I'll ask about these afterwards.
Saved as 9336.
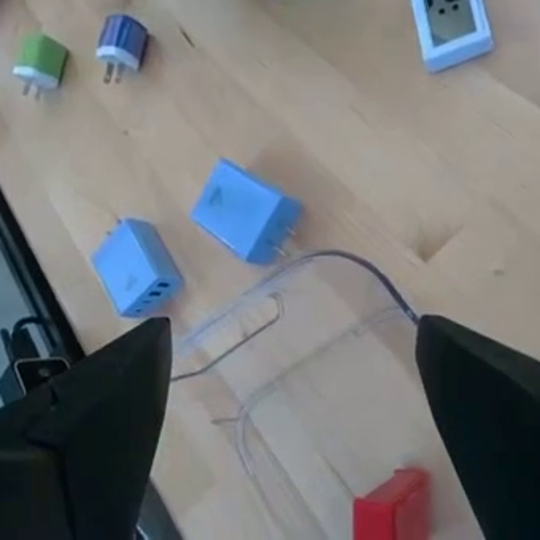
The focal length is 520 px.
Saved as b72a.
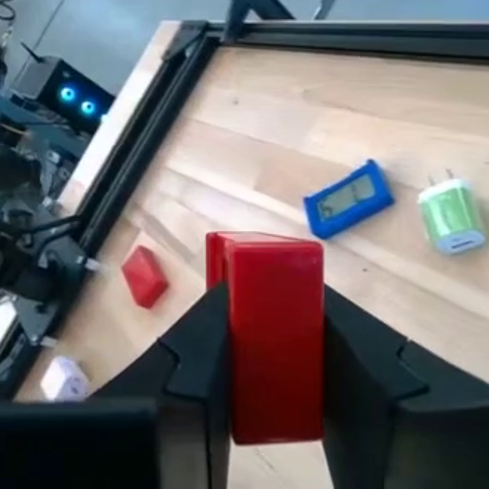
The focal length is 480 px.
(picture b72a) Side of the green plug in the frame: right.
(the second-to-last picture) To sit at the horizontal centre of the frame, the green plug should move right.
